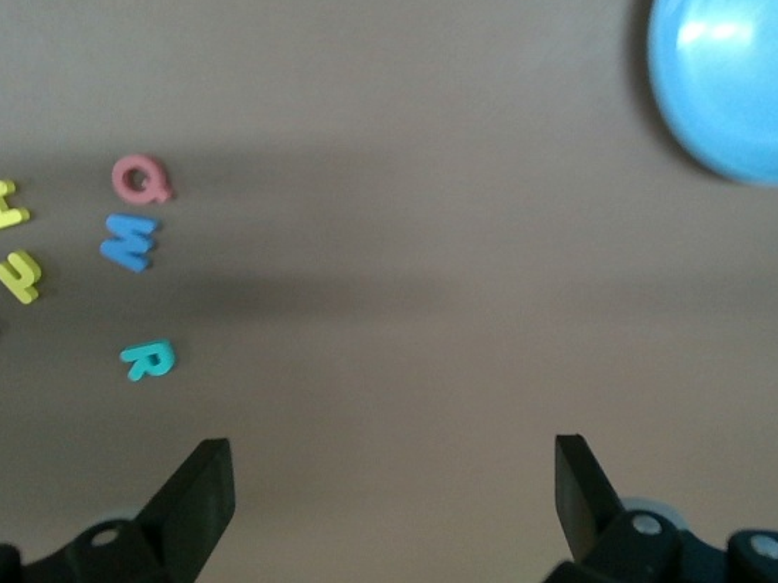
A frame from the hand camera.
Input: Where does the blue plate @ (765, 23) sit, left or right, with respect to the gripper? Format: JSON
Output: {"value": "right"}
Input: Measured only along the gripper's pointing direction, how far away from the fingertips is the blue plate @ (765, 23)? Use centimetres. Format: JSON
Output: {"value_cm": 21.1}
